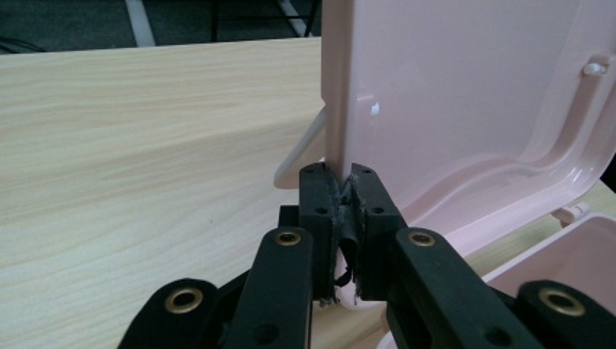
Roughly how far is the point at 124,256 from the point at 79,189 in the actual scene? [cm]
Around 7.3 cm
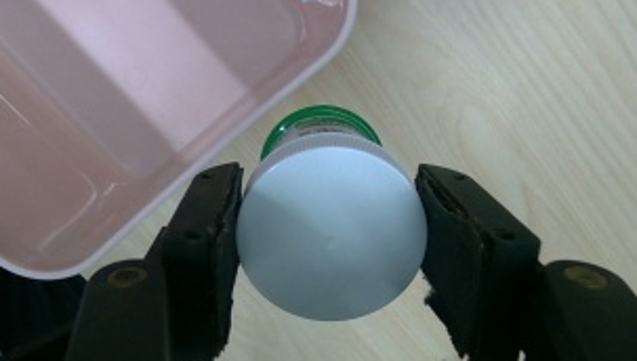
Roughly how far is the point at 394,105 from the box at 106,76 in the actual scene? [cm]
Around 17.4 cm
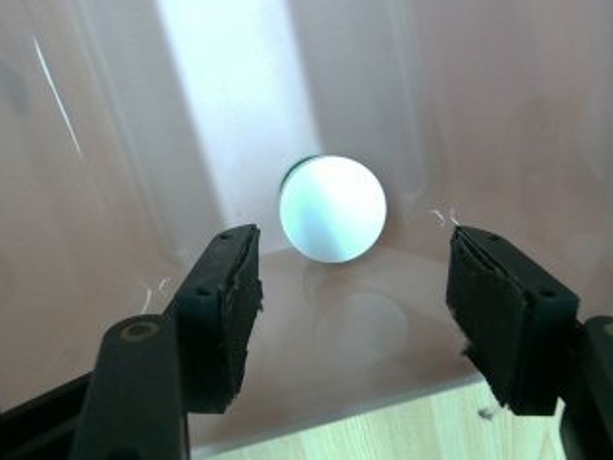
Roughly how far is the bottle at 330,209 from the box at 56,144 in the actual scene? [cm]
Around 13.2 cm
